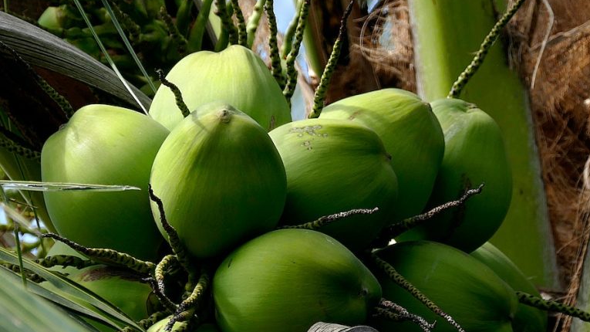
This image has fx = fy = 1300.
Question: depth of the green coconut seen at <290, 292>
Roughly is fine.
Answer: Around 168 centimeters.

